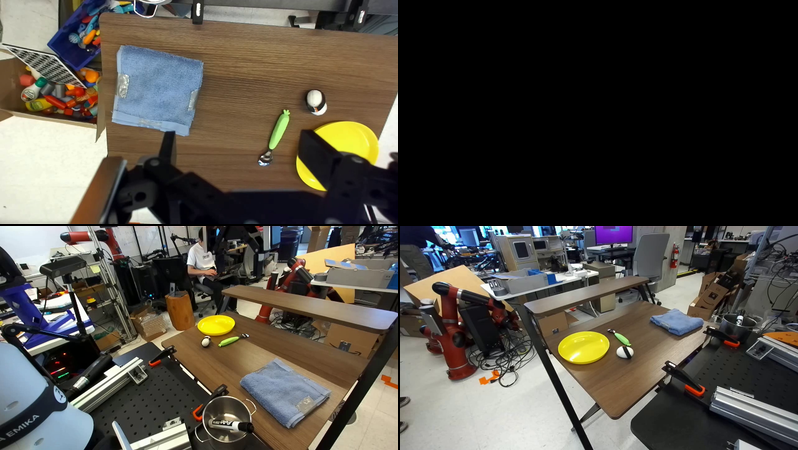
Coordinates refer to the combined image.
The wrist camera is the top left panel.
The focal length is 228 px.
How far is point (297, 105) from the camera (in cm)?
50.0
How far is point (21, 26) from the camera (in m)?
1.058
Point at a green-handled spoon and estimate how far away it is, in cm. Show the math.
Location: (279, 130)
Edge pixels: (262, 166), (289, 110)
Apparent span = sqrt((289 - 262)^2 + (166 - 110)^2) = 62 px
Real span: about 15.1 cm
Distance = focal length * real span / apparent span = 228 * 15.1 / 62 = 55.5 cm
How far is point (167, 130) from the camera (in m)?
0.514
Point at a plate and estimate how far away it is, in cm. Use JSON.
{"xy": [351, 137], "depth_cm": 52.1}
